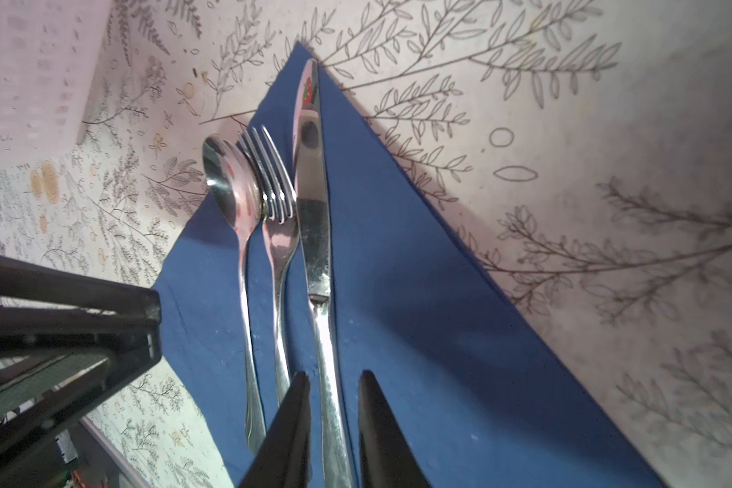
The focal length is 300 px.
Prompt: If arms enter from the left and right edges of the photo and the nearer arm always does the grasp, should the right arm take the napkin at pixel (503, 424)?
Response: yes

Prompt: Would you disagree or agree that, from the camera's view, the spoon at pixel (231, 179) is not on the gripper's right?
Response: agree

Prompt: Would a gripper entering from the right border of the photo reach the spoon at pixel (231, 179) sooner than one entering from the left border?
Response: no

